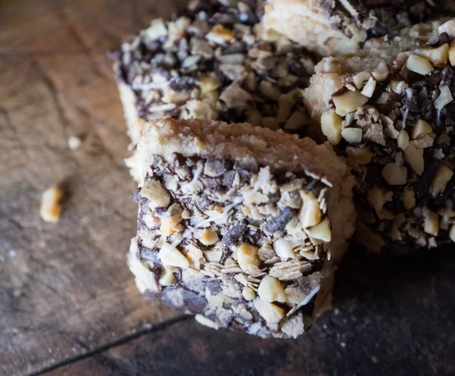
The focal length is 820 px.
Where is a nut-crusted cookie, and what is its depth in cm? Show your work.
Pixel: (240, 223)
Edge pixels: (138, 155), (331, 286)
Span in the image = √((331 - 138)² + (286 - 155)²) = 233 px
Real span ≈ 4.4 cm
Distance from the camera = focal length × real span / span in the image = 820 × 4.4 / 233 = 15.5 cm
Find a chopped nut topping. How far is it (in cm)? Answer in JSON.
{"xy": [349, 101], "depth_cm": 15.7}
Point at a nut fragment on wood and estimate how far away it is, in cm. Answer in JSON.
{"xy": [51, 204], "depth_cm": 19.5}
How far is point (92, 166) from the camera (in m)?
0.20
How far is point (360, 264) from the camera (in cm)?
18.4
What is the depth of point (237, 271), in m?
0.16
